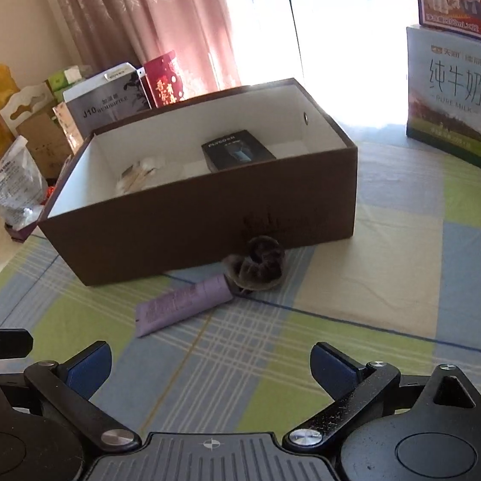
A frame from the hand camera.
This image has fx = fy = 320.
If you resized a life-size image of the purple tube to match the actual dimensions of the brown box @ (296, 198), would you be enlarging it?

yes

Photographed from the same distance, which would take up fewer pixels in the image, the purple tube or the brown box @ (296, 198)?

the purple tube

